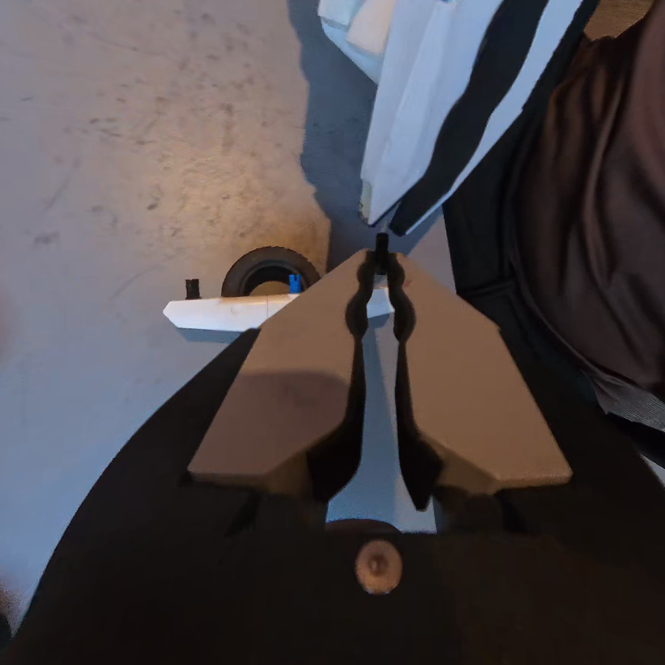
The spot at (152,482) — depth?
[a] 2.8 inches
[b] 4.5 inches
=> a
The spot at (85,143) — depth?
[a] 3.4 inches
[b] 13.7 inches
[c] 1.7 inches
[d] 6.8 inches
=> d
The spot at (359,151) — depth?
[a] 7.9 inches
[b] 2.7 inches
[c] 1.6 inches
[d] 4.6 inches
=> a
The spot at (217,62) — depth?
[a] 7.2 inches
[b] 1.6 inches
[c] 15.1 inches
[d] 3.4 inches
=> a
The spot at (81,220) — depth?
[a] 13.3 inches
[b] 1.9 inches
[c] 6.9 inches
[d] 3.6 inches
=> c
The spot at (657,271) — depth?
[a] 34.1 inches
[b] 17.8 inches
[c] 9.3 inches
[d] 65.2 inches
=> c
